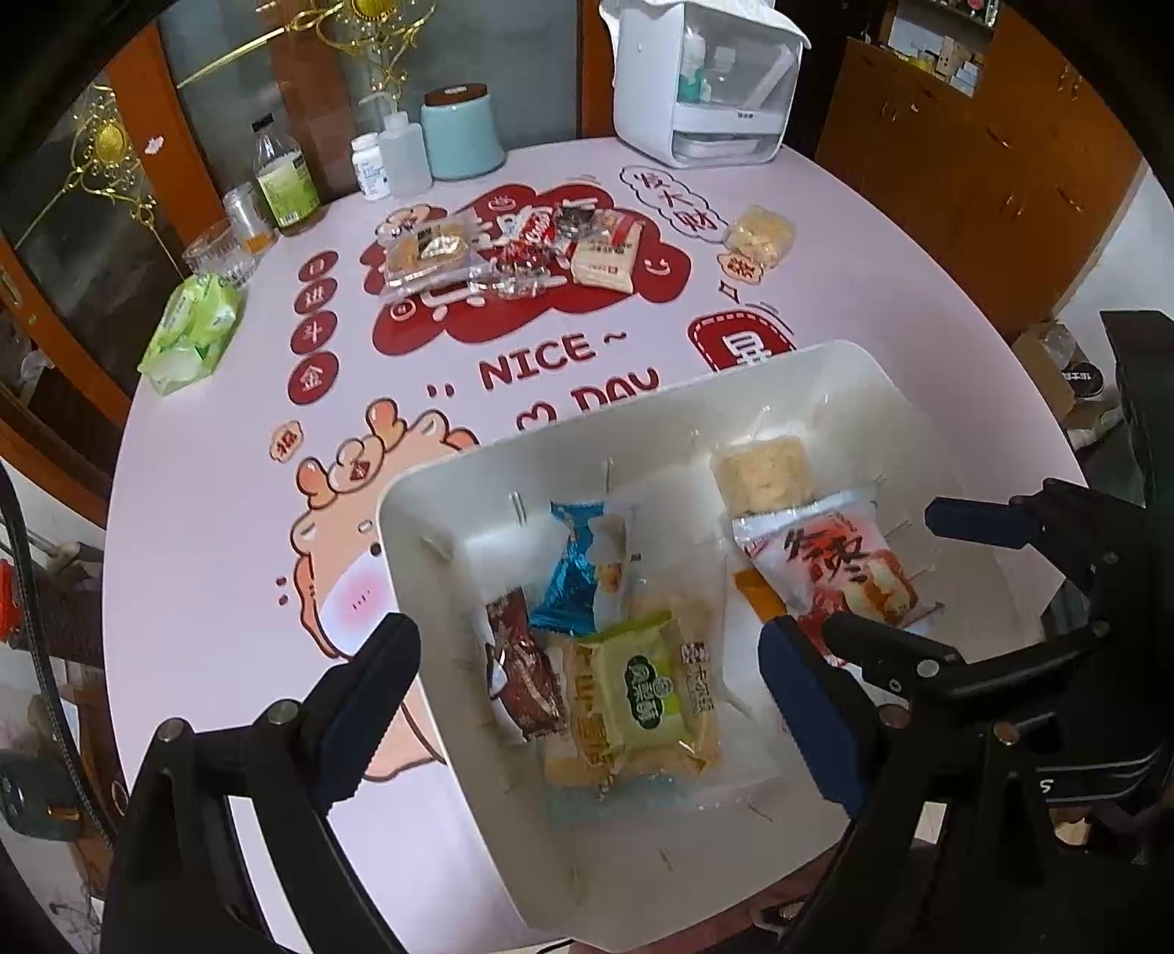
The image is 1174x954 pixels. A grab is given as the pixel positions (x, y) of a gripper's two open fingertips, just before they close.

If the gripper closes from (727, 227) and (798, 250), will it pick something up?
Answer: Yes

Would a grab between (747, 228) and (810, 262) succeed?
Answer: No

